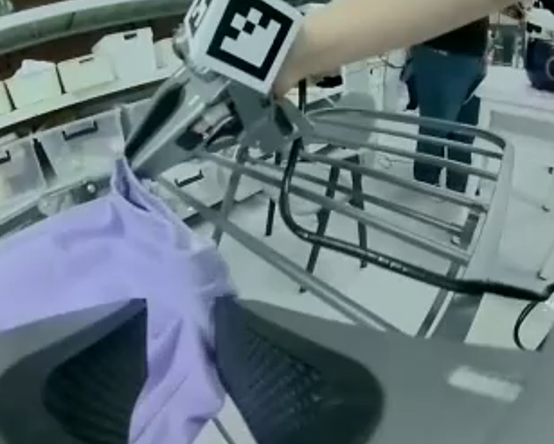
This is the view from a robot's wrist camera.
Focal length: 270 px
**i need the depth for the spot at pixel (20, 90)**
Estimated at 71.7 centimeters.

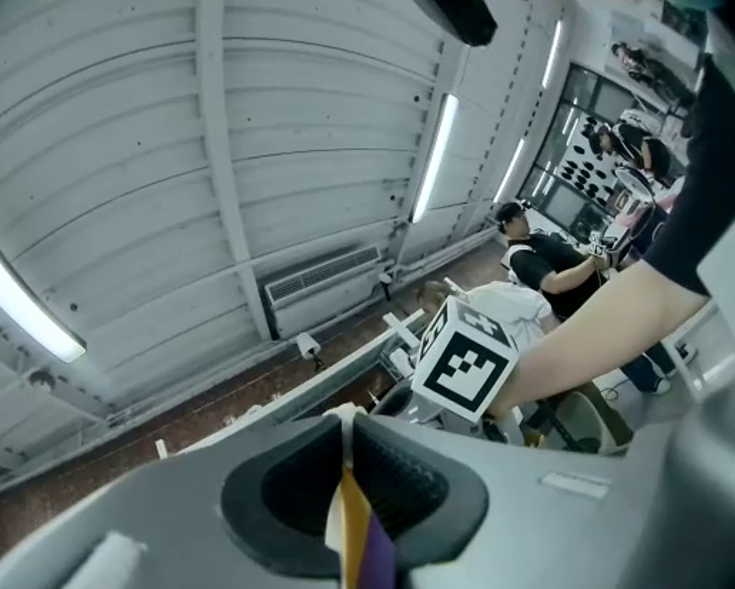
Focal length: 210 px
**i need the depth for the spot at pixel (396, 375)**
Estimated at 207.8 centimeters.

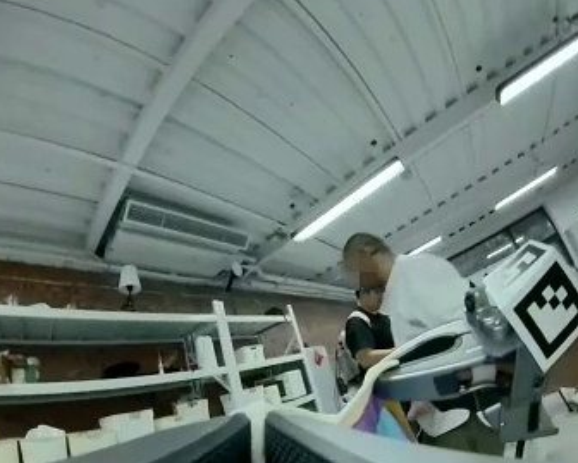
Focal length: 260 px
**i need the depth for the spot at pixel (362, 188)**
Estimated at 227.8 centimeters.

